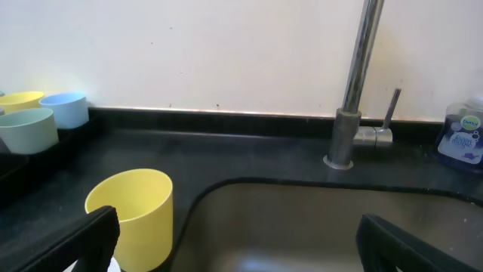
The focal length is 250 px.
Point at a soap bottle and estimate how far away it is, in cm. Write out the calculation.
Pixel: (458, 146)
Endpoints: (458, 103), (458, 167)
Apparent size = 167 - 103 = 64 px
Actual size ~ 11.1 cm
Depth = focal length * actual size / apparent size = 250 * 11.1 / 64 = 43.4 cm
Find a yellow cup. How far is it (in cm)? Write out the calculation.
Pixel: (136, 191)
Endpoints: (115, 175), (166, 257)
Apparent size = sqrt((166 - 115)**2 + (257 - 175)**2) = 97 px
Actual size ~ 9.8 cm
Depth = focal length * actual size / apparent size = 250 * 9.8 / 97 = 25.3 cm
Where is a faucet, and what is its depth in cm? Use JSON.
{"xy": [349, 135], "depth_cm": 38.7}
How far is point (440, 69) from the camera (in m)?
0.441
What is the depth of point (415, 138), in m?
0.485
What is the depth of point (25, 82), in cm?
51.7
